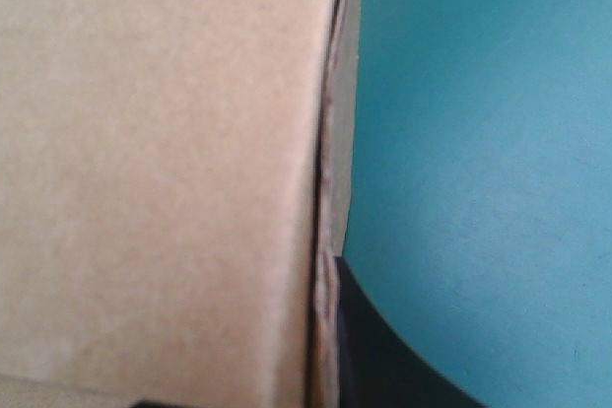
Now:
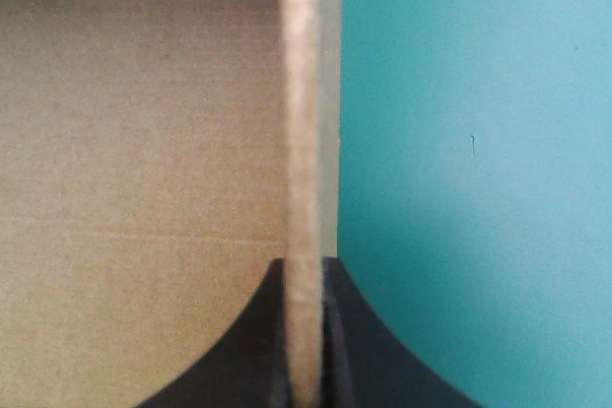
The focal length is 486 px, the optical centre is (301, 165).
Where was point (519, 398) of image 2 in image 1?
out of view
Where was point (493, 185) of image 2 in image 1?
out of view
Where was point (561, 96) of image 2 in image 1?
out of view
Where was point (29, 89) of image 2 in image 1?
out of view
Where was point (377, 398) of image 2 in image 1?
on the gripper
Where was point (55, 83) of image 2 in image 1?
out of view
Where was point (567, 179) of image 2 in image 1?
out of view
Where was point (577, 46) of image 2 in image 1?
out of view
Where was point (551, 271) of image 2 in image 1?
out of view
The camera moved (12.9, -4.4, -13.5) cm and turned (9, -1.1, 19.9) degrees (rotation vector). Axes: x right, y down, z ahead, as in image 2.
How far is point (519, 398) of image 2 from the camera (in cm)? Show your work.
Same point in image 1: out of view, so can't triangulate
Depth by eye: about 27.9 cm
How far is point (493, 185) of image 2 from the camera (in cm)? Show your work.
Same point in image 1: out of view, so can't triangulate
Depth by eye: about 31.6 cm
